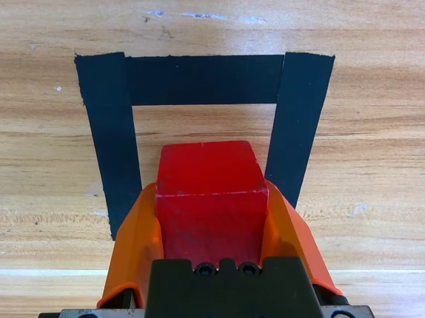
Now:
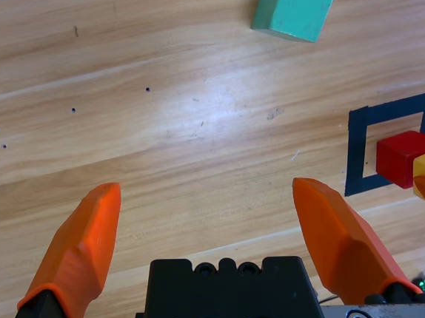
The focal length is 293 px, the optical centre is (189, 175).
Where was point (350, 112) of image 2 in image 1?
[78, 60]
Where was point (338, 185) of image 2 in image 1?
[92, 218]
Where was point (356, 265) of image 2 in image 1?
on the gripper
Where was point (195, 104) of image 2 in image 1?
out of view
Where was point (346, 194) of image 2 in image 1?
[113, 237]
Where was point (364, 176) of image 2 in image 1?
hidden
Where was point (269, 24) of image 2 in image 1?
out of view
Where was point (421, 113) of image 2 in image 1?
[271, 106]
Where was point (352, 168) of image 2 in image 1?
[117, 190]
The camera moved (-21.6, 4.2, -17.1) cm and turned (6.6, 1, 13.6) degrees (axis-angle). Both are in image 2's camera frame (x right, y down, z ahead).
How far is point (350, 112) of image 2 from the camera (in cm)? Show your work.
Match in image 1: (78, 60)
Lens distortion: small
Corrected for the turn = (78, 60) rotated by (-6.6, -1, -13.6) degrees = (56, 125)
Parallax in x = 56 - 350 = -294 px
Pixels from centre = 56 - 189 = -133 px
Depth = (focal length * move right - pixels from centre * move ahead) / parallax = (293 * (-21.6) - (-133) * (-17.1)) / (-294) = (-6328.8 - 2274.3) / (-294) = -8603.1 / (-294) = 29.3 cm
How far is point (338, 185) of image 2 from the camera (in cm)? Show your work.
Match in image 1: (92, 218)
Lens distortion: small
Corrected for the turn = (92, 218) rotated by (-6.6, -1, -13.6) degrees = (101, 277)
Parallax in x = 101 - 338 = -237 px
Pixels from centre = 101 - 189 = -88 px
Depth = (focal length * move right - pixels from centre * move ahead) / parallax = (293 * (-21.6) - (-88) * (-17.1)) / (-237) = (-6328.8 - 1504.8) / (-237) = -7833.6 / (-237) = 33.1 cm
